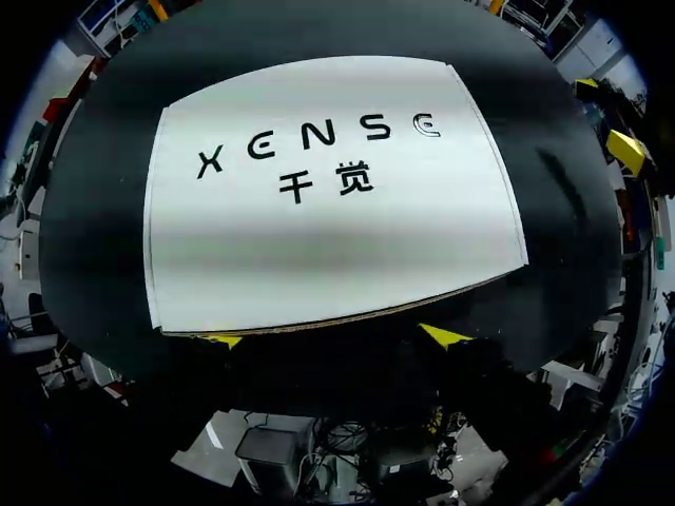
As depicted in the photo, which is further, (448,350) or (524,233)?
(524,233)

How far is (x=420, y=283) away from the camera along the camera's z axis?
0.284ft

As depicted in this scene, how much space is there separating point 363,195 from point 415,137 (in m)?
0.041

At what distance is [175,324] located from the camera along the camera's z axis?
82mm

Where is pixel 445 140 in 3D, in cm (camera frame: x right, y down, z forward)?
(5.3, -5.3, 9.2)

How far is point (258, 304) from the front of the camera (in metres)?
0.084

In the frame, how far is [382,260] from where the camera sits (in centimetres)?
8.7

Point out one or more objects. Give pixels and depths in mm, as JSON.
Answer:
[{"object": "white box", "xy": [326, 211], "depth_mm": 88}]

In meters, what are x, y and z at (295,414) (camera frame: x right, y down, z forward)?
(-0.030, 0.115, 0.119)

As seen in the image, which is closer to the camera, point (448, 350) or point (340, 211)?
point (448, 350)

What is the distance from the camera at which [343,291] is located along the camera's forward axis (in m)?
0.086

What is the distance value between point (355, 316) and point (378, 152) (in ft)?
0.231

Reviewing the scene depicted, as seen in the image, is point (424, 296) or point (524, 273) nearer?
point (424, 296)

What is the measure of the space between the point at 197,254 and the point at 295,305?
5.0 cm

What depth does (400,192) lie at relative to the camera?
0.089 meters

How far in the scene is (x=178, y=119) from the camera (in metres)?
0.093

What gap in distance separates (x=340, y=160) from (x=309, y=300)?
0.059m

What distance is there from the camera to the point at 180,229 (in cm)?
8.6
